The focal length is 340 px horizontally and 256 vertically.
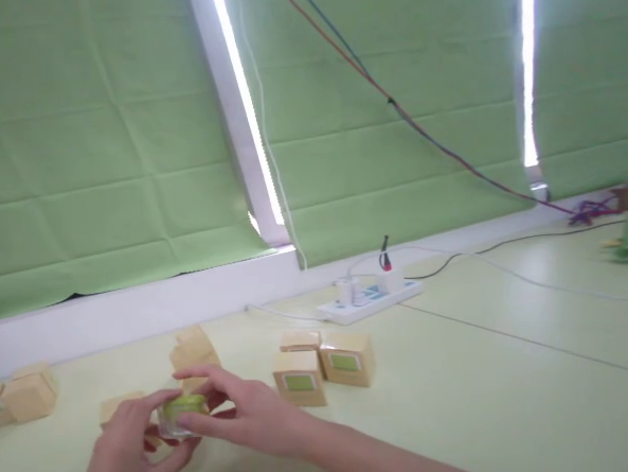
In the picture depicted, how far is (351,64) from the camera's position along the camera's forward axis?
35.26 inches

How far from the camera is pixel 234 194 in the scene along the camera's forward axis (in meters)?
0.84

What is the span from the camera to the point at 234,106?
31.71 inches

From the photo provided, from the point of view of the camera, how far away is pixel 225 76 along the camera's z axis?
2.583 feet

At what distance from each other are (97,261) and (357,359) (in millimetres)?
634

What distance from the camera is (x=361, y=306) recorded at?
0.66 m

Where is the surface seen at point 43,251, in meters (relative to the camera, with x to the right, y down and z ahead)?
(-0.606, 0.033, 0.654)

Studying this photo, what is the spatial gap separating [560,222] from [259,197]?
0.82 m

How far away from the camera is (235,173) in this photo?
2.766 feet

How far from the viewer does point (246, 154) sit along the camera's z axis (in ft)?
2.74

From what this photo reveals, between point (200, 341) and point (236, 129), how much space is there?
629 mm

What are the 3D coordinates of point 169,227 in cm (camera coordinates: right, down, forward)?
(-33.7, -3.3, 77.9)

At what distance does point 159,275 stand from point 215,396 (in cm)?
51.6

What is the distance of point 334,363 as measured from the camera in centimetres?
43.3

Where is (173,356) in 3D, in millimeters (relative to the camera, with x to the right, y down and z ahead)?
(-193, 226, 438)

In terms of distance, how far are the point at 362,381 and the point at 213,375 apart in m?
0.21

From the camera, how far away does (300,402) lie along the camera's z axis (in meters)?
0.39
